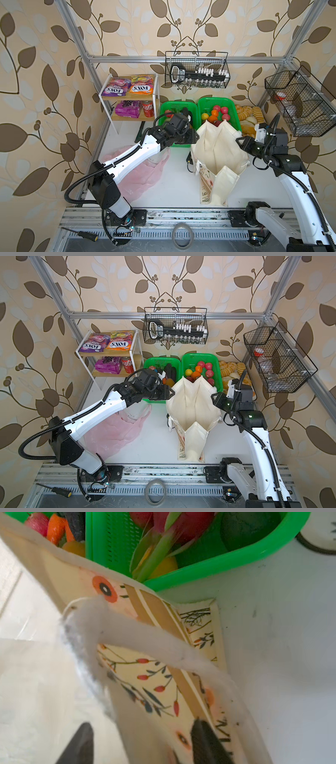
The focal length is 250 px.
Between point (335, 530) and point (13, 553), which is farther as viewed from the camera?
point (335, 530)

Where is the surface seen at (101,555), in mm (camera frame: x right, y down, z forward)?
(-93, -109, 334)

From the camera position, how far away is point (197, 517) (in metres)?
0.293

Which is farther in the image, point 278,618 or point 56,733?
point 278,618

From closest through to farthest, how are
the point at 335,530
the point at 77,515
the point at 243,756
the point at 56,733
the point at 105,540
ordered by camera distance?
1. the point at 243,756
2. the point at 56,733
3. the point at 335,530
4. the point at 105,540
5. the point at 77,515

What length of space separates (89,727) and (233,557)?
207 millimetres

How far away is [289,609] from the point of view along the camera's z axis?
309mm

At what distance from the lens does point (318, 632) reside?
0.968 ft

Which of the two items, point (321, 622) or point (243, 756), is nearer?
point (243, 756)

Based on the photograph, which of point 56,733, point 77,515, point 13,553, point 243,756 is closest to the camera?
point 13,553

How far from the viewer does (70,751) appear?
0.264ft

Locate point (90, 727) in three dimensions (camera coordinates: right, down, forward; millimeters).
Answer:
(-29, 30, 96)

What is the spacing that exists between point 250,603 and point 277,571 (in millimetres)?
47

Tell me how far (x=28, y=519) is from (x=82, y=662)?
546 millimetres

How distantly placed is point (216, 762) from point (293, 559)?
0.293 metres

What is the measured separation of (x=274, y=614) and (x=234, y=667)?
7.6cm

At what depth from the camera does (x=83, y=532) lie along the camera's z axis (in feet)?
1.391

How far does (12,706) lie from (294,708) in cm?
28.3

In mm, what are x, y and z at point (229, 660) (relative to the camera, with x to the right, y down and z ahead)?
(76, 23, 337)

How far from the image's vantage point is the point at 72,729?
0.216 m

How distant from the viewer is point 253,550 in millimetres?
239

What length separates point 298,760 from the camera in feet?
0.973

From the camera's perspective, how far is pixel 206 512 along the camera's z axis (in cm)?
29.4
